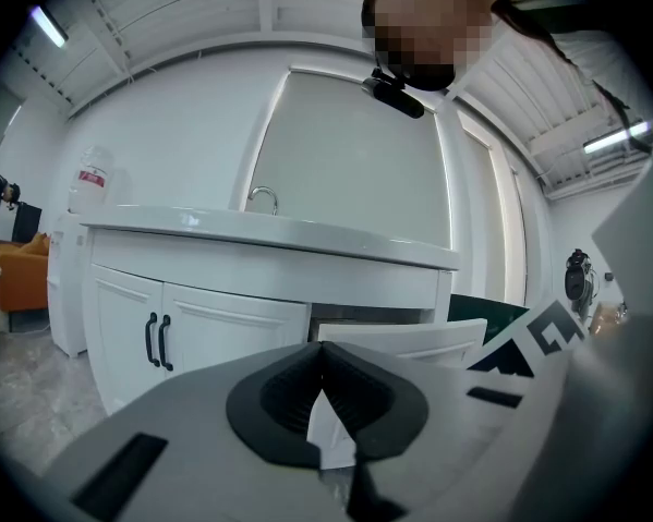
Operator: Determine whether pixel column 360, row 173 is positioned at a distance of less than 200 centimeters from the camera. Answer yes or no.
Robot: Yes
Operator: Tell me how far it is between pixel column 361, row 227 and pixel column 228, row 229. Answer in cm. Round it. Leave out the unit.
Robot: 87
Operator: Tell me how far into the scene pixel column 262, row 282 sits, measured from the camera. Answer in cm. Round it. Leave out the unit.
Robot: 27
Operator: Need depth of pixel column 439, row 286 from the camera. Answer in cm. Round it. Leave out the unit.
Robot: 34
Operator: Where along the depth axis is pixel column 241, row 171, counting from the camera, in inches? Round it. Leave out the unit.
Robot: 30
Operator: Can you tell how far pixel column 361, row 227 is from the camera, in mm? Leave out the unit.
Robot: 1007
